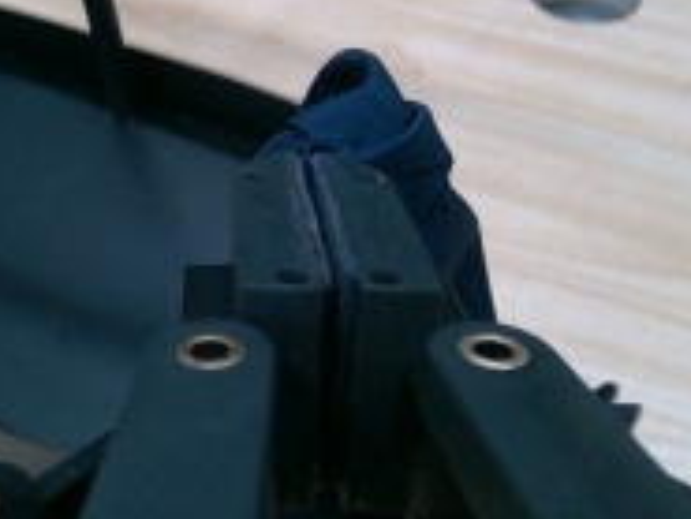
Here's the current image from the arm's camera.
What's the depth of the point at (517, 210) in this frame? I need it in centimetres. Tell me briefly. Around 29.9 centimetres.
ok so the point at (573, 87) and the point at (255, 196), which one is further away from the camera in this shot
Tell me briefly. The more distant is the point at (573, 87).
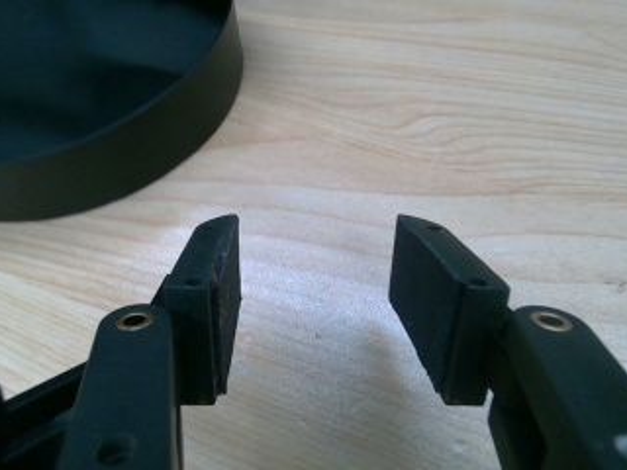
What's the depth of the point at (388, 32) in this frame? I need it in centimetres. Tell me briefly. Around 19.7 centimetres.
